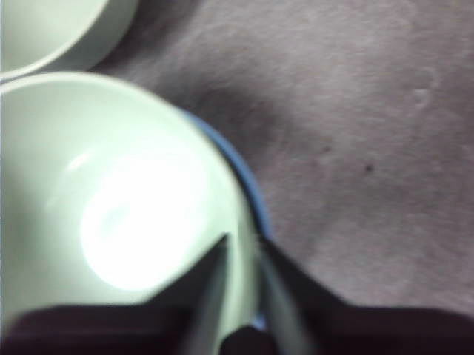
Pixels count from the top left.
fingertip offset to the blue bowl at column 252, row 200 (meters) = 0.005 right; 0.009 up; 0.019 forward
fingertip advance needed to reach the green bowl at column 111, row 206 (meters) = 0.042
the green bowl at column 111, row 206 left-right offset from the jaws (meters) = 0.068 left
